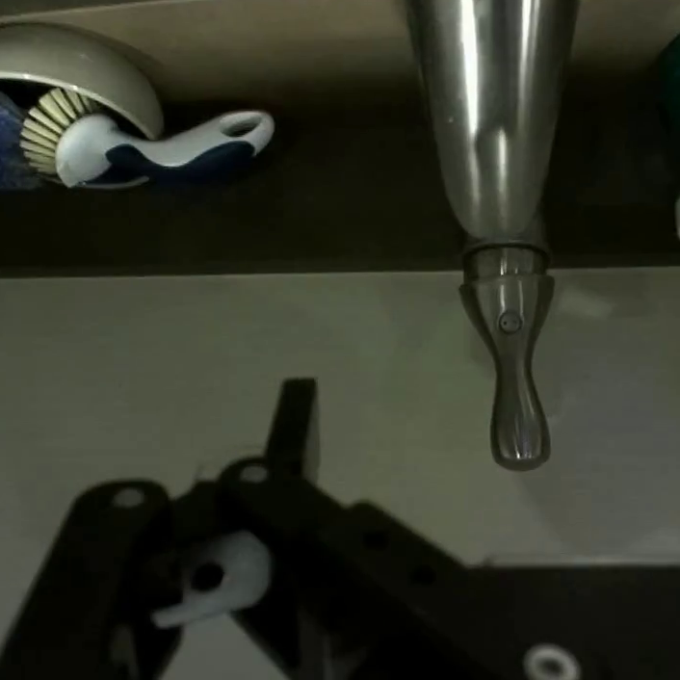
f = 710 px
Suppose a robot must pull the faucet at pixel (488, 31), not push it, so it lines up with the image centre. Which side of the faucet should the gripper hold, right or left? Left.
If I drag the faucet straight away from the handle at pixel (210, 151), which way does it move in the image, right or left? Right.
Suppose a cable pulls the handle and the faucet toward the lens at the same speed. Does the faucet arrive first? Yes.
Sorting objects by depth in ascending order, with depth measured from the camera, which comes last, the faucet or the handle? The handle.
